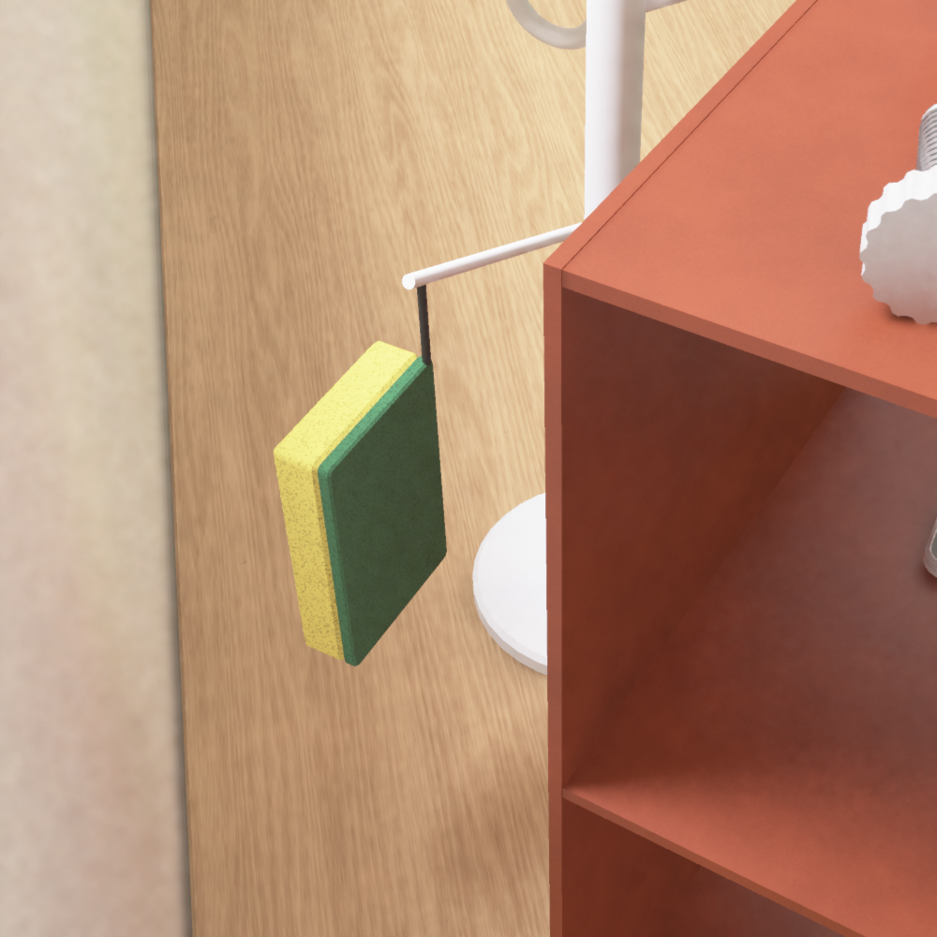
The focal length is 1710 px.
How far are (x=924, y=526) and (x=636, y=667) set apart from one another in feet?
0.460

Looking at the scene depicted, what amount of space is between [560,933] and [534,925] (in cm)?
15.9

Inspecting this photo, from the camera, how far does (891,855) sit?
22.16 inches

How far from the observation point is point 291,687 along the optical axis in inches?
36.02

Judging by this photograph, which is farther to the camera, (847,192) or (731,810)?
(731,810)

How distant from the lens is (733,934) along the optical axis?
79.2 centimetres

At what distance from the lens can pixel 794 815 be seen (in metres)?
0.575

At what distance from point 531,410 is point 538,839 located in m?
0.314

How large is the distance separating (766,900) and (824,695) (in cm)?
22.8

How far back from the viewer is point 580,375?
469 millimetres

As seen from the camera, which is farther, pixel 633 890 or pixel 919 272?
pixel 633 890

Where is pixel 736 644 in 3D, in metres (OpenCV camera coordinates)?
(0.099, 0.065, 0.630)

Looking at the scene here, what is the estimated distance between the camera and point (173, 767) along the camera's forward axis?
2.849 feet

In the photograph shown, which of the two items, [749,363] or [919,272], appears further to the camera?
[749,363]

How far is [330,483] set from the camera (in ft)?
2.075

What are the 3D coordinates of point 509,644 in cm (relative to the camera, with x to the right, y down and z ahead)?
(2.2, 9.4, 91.6)

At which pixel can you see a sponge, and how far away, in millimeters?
[364, 500], 661 millimeters

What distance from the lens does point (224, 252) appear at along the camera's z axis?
119.8 centimetres
